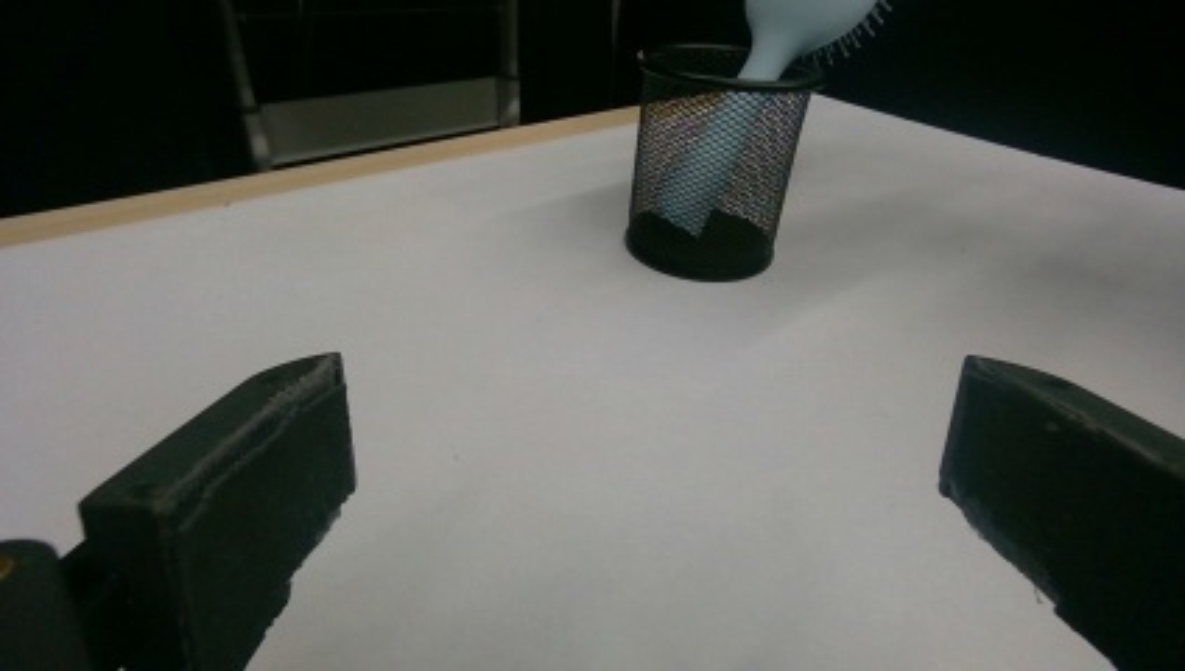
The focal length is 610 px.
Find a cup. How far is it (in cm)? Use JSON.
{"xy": [719, 157], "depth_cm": 27.9}
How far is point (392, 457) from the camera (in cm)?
20.4
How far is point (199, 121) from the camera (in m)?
1.29
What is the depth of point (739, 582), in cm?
17.5
